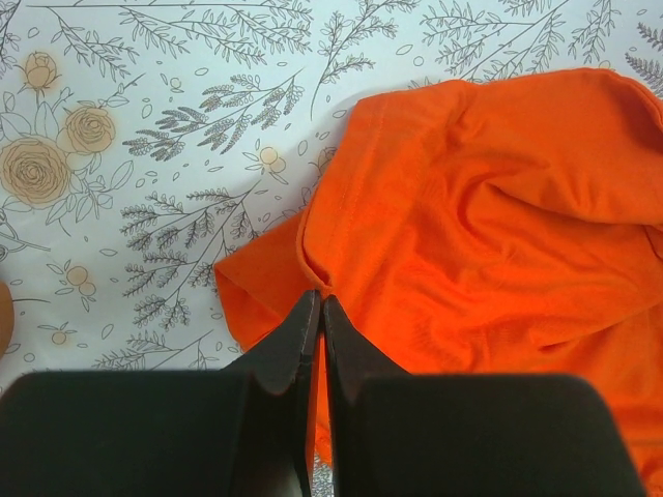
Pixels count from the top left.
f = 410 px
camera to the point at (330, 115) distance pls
24.9cm
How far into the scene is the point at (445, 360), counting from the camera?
27.4cm
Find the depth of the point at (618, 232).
27.7cm
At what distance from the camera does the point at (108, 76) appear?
23.0cm
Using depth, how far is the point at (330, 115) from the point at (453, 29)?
9.3cm
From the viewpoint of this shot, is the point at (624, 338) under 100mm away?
no
